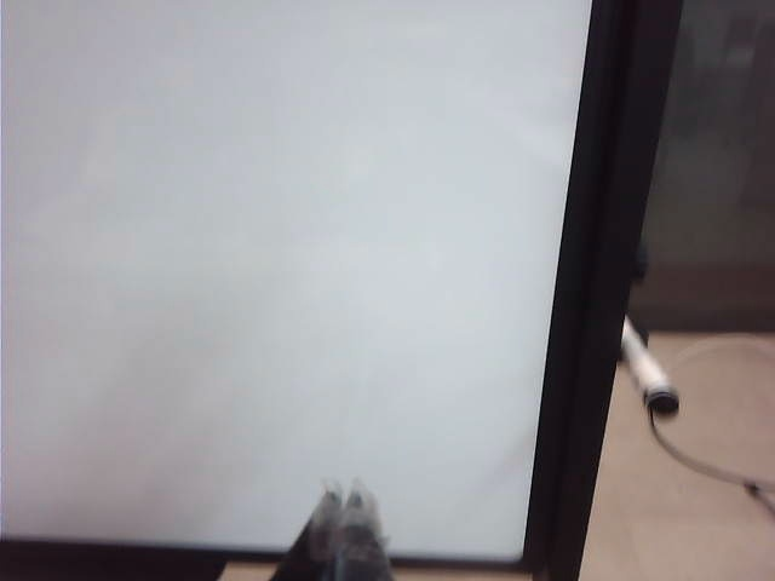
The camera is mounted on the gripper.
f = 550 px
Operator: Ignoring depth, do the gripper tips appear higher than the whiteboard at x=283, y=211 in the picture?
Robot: nope
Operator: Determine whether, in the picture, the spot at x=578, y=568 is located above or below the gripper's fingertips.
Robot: below
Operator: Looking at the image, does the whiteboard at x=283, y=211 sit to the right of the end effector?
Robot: nope
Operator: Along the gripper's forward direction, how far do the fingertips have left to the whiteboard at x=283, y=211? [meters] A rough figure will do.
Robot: around 0.22 m
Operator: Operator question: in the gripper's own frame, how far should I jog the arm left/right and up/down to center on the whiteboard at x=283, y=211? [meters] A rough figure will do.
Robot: left 0.06 m, down 0.04 m
